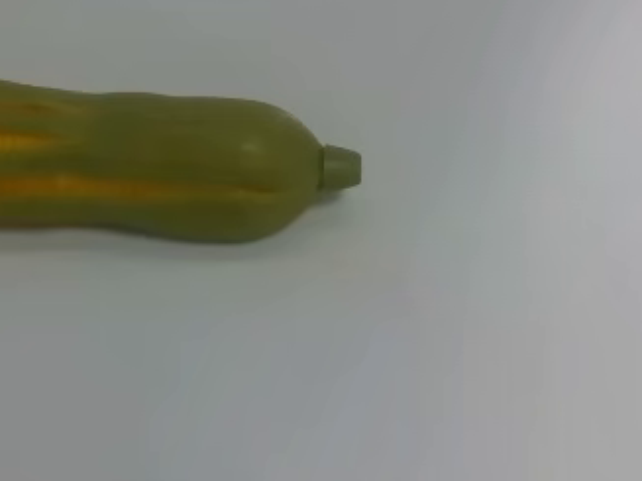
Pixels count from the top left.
1. Is pixel x=588, y=89 out past 30 centimetres from the camera? (yes/no)
yes
2. Range to pixel x=262, y=209, in centimeters? Number only.
42.5
3. Could you check which is nearer to the camera, pixel x=466, y=67 or pixel x=527, y=377?
pixel x=527, y=377
